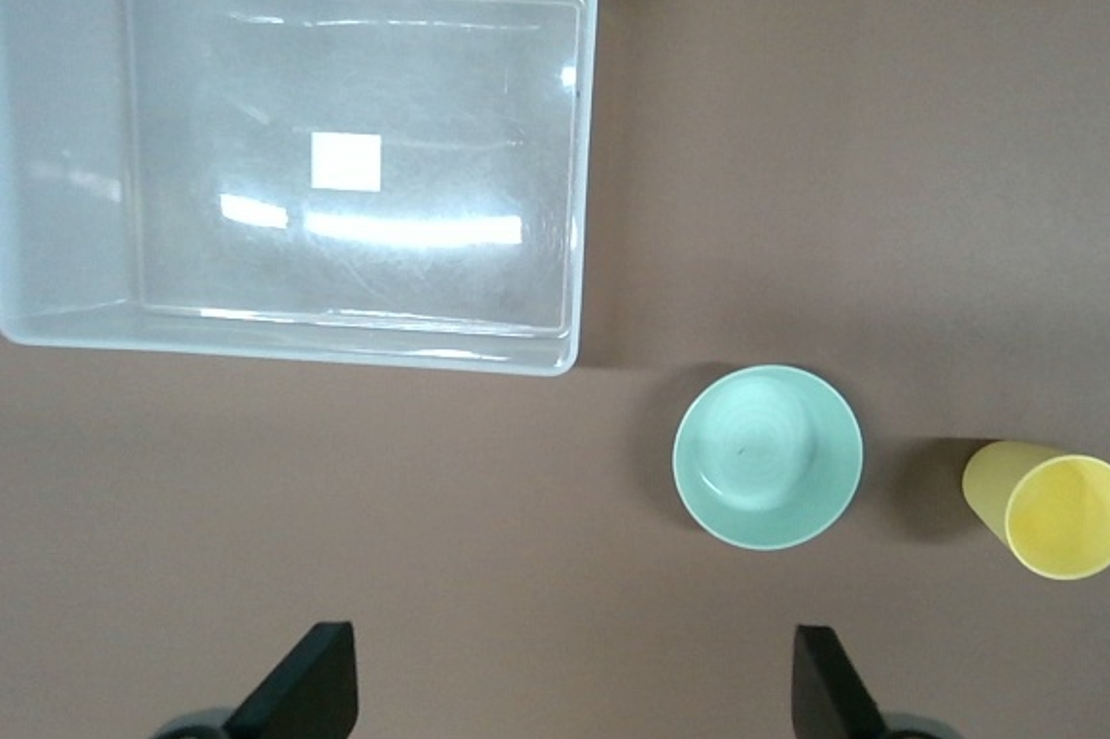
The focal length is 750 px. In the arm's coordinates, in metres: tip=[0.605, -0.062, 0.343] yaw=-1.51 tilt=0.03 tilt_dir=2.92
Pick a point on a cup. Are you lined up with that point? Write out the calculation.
Cup: pixel (1061, 509)
Going straight down, the gripper lands at: (610, 418)
Offset right in the picture ≈ 0.290 m
Offset up in the picture ≈ -0.060 m
Picture right, in the arm's axes = (cos(yaw), sin(yaw)) = (cos(-1.51), sin(-1.51)) = (0.061, -0.998)
Picture up, in the arm's axes = (-sin(yaw), cos(yaw)) = (0.998, 0.061)
Move = offset right · picture right + offset up · picture up = 0.290 · (0.061, -0.998) + (-0.060) · (0.998, 0.061) = (-0.042, -0.293) m
Target = tip + move = (0.605, -0.062) + (-0.042, -0.293) = (0.563, -0.355) m
Length of the move = √((-0.042)² + (-0.293)²) = 0.296 m
Lined up (within 0.02 m)? 0.296 ≥ 0.02, so no
